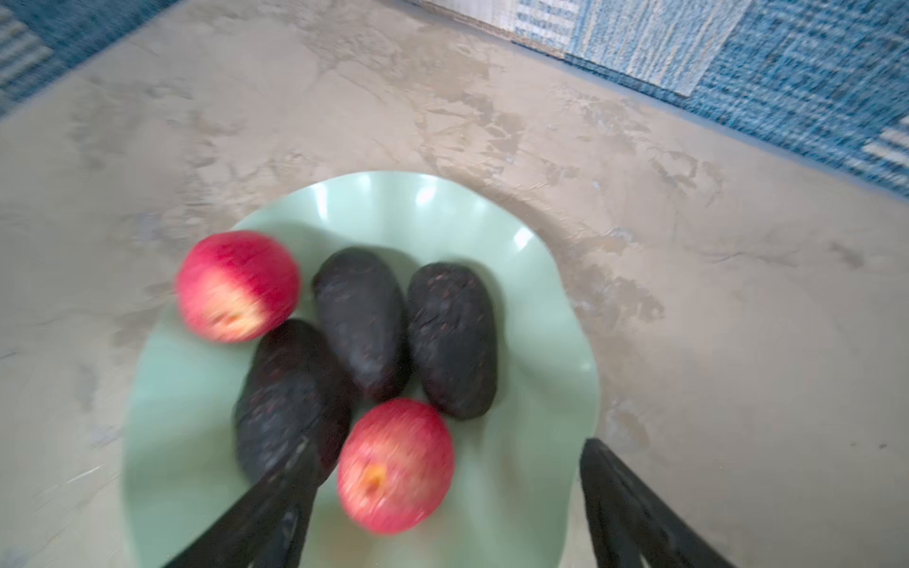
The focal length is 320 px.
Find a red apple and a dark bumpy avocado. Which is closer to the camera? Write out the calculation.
Red apple: pixel (396, 466), depth ≈ 15.1 cm
Dark bumpy avocado: pixel (450, 304), depth ≈ 18.0 cm
Depths: 15.1 < 18.0
Closer: red apple
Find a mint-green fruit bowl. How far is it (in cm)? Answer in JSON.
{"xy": [421, 219], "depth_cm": 21.3}
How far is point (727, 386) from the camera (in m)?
0.21
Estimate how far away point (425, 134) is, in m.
0.30
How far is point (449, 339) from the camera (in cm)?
17.7
